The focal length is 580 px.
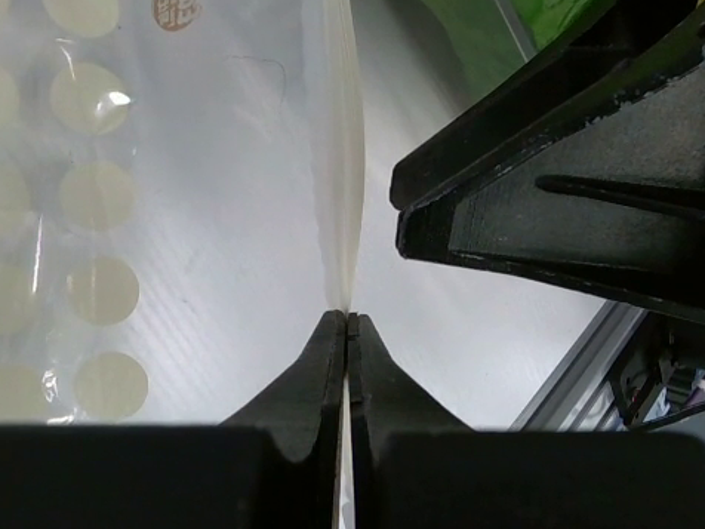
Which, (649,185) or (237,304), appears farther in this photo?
(237,304)

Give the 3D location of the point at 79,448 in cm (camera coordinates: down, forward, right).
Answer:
(1.1, 3.4, -1.6)

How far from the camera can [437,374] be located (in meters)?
0.337

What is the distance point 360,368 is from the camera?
0.106 m

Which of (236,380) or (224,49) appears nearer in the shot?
(224,49)

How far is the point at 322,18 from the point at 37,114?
12.8cm

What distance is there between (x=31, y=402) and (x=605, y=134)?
203 millimetres

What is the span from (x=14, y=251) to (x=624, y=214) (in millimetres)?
190

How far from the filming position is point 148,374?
231 millimetres

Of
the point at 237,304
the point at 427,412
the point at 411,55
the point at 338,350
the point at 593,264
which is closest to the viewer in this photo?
the point at 427,412

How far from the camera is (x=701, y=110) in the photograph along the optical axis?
0.123 metres

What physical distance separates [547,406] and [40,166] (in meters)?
0.356

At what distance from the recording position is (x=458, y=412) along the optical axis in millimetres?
354

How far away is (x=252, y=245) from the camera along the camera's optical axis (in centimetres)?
25.2

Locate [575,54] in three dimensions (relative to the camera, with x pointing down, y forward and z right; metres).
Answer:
(-0.057, 0.154, 0.061)

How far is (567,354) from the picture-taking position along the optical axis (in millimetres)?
423

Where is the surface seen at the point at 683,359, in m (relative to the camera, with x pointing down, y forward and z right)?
(0.082, 0.494, 0.286)

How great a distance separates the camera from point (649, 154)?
0.421ft

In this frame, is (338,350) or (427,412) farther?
(338,350)

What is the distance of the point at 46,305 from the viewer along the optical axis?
20.5 centimetres

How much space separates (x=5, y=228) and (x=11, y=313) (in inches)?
1.15

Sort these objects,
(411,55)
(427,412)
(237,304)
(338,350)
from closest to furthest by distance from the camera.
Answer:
(427,412) → (338,350) → (237,304) → (411,55)

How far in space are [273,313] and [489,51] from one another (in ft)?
0.505
